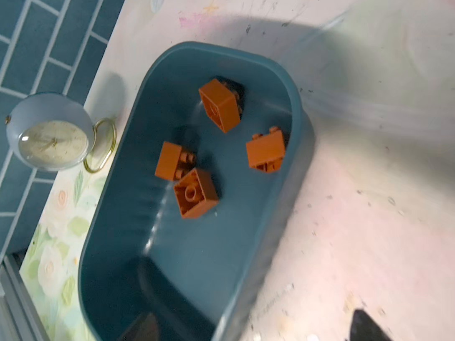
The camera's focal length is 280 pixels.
How far forward is the brown lego at pixel (x=195, y=190), measured from the fingertips along where the gripper points? Report lengths in centimeters. Just the number.
15.6

I need to center on the brown lego at pixel (x=195, y=190). Shift left or right?
left

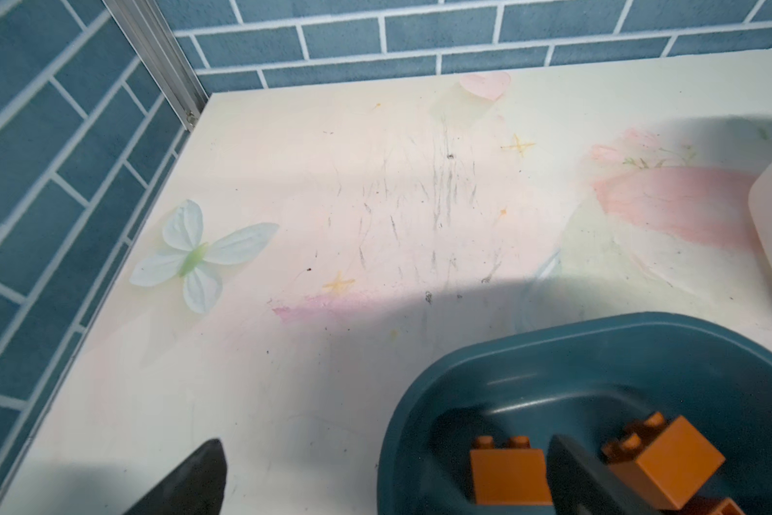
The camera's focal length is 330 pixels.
How far forward is the brown lego at pixel (x=665, y=461), measured from the fingertips along where the gripper points? Report lengths in centimeters. Just the number.
2.6

I need to center on the brown lego at pixel (x=665, y=461). Shift left or right?
right

